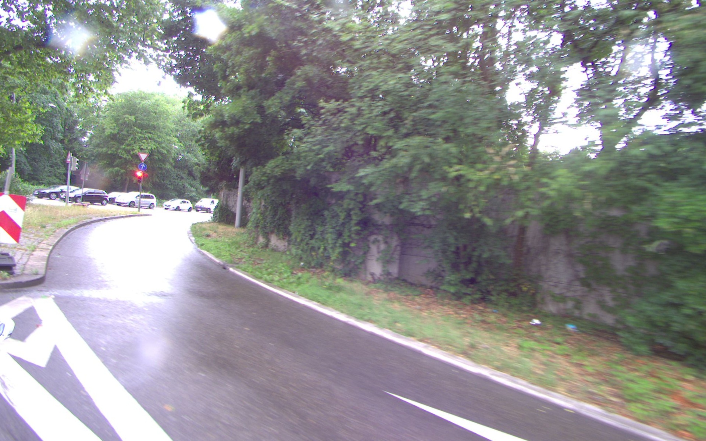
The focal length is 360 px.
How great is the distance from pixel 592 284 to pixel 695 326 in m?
3.19

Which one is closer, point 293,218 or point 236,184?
point 293,218

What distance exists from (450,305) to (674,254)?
389cm

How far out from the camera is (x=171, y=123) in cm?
5906

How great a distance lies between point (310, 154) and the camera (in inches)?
310

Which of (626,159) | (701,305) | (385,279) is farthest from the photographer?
(385,279)

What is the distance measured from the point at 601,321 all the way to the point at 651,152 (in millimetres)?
4763

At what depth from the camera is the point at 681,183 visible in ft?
17.7

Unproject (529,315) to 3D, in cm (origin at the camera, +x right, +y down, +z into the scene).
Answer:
(373, 174, 775)

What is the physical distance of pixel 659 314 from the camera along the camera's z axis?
5251 mm

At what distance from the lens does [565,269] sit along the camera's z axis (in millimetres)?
8094

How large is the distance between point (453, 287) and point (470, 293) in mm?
427

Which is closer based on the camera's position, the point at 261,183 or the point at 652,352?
the point at 652,352

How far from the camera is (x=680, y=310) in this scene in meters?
5.08

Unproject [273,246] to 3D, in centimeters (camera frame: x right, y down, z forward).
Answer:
(-325, 62, 1448)

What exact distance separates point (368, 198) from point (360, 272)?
2.19 metres

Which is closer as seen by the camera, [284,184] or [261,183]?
[284,184]

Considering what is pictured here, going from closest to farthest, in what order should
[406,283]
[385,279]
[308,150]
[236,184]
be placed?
[308,150] < [385,279] < [406,283] < [236,184]

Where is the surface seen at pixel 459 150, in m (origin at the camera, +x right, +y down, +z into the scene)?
(1.60, -1.18, 5.55)

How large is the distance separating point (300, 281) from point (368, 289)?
1826 mm

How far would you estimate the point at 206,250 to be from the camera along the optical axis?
1381cm

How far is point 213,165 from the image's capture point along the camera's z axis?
26.2 metres

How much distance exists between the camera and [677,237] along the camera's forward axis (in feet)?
14.5
